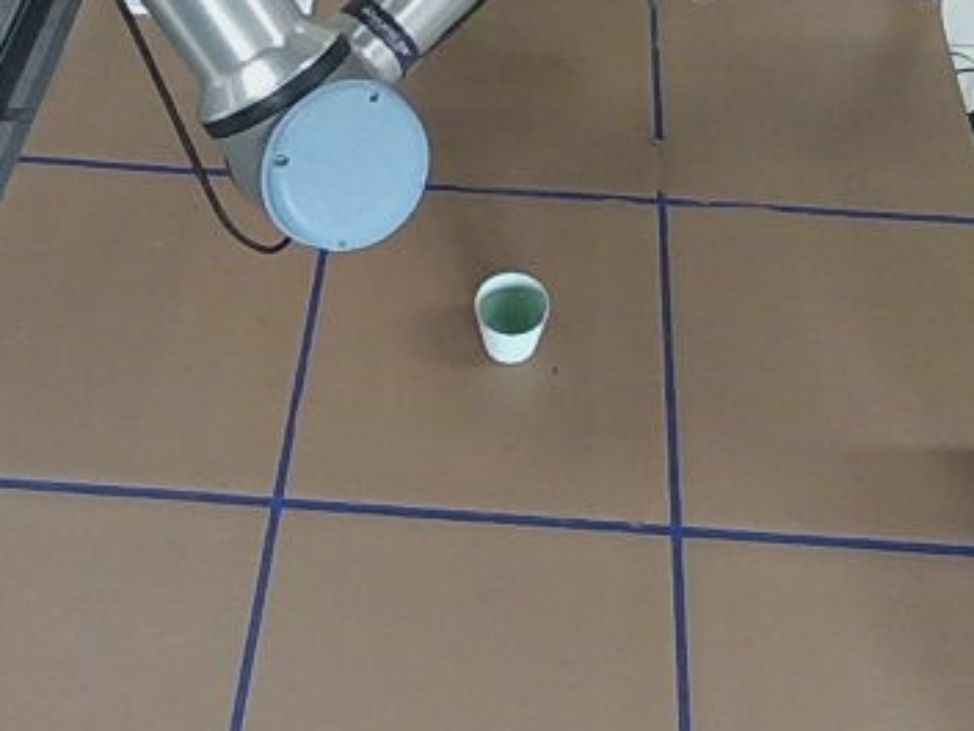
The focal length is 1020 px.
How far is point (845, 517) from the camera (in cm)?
101.6
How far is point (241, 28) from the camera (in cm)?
64.8
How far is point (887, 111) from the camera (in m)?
1.320
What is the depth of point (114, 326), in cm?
113.8
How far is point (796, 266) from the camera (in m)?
1.187
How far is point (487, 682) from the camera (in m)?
0.928
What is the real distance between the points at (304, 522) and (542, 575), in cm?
23.9
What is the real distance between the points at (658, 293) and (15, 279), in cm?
73.7
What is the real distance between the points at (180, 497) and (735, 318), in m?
0.625
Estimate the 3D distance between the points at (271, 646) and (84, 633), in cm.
17.7
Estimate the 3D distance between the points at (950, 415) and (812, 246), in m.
0.237
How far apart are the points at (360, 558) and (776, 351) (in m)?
0.499
